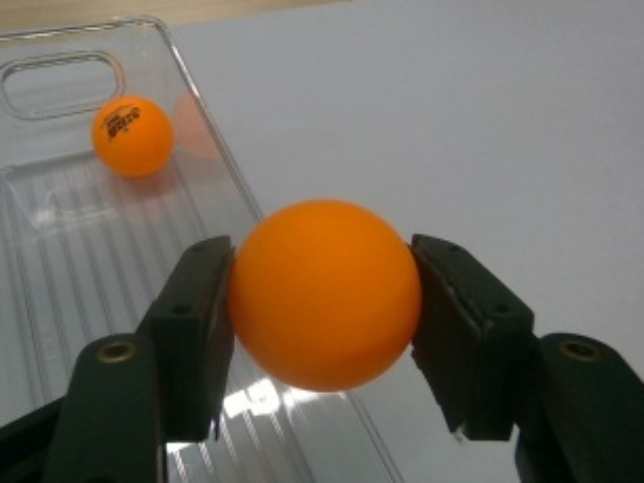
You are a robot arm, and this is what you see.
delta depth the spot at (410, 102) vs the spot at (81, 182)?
Around 9.6 cm
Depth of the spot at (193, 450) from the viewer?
Around 17.7 cm
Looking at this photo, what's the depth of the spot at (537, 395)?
Around 6.9 cm
